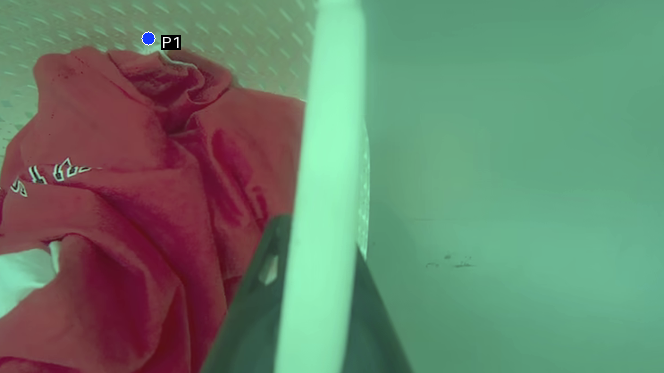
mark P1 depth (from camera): 8.3 in.
